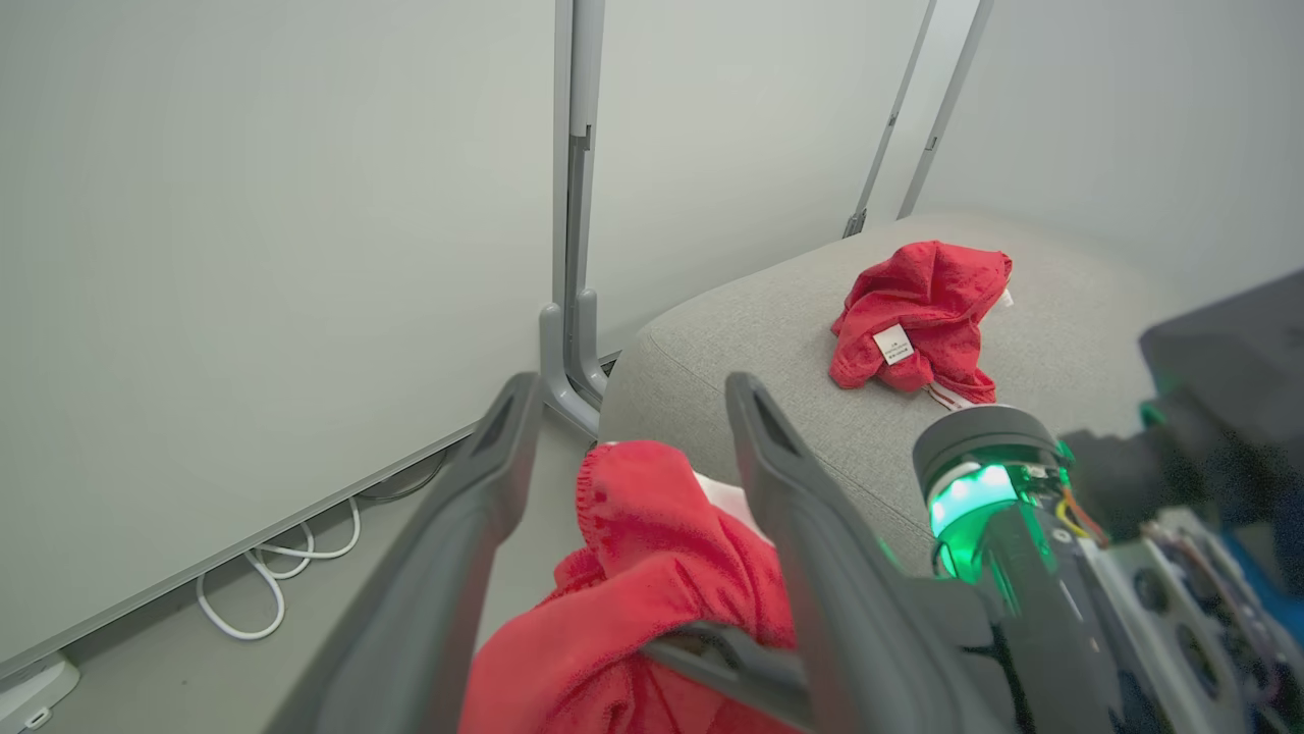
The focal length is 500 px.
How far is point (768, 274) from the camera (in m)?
0.703
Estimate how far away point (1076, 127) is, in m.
1.069
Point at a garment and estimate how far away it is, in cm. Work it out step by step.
Position in the image: (930, 292)
Edge pixels: (912, 391), (928, 242)
Apparent span = √((928 - 912)² + (391 - 242)²) = 150 px
True span ≈ 13.3 cm
Distance = focal length × true span / apparent span = 500 × 13.3 / 150 = 44.3 cm
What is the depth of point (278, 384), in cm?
52.9
